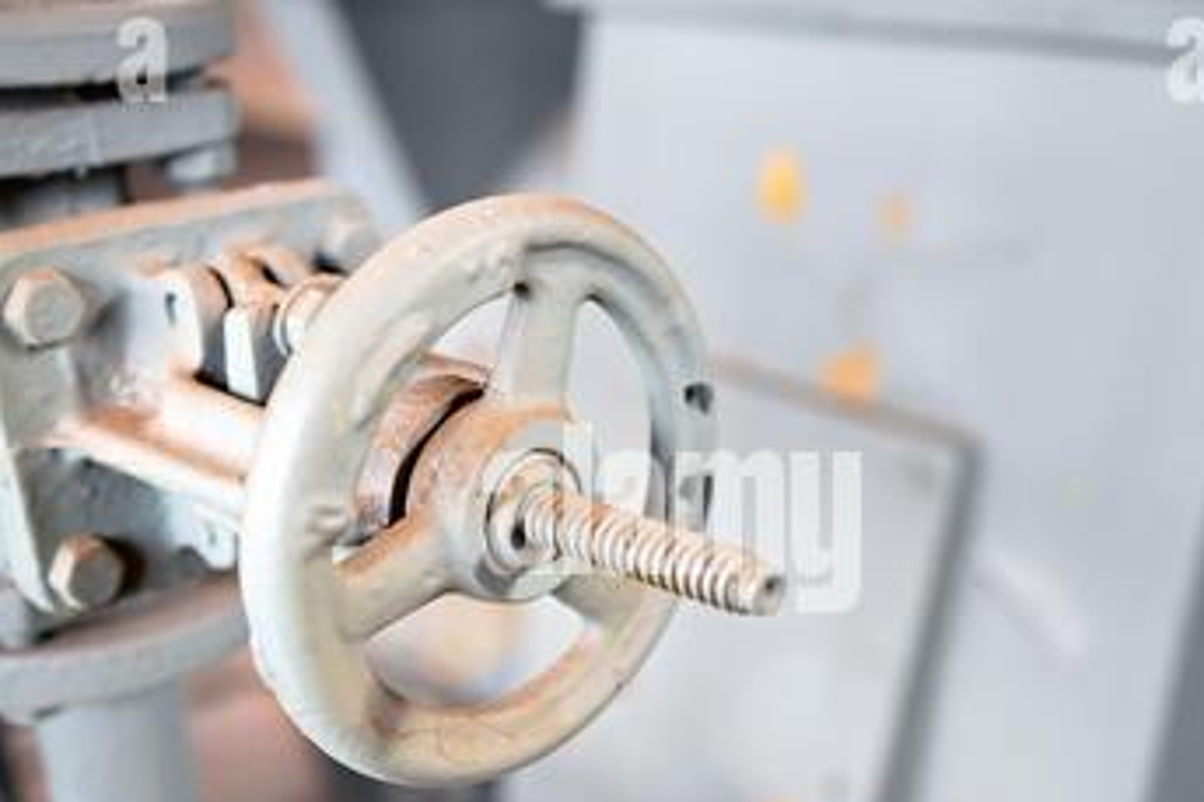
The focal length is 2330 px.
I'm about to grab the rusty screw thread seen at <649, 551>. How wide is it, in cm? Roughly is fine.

2 centimeters.

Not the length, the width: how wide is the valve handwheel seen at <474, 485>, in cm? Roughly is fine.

20 centimeters.

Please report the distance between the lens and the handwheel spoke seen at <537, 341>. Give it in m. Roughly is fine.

0.77 meters.

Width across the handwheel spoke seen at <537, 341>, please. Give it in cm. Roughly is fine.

2 centimeters.

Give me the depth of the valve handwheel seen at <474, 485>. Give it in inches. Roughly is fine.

30 inches.

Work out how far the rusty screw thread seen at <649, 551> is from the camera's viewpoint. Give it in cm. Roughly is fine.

74 centimeters.

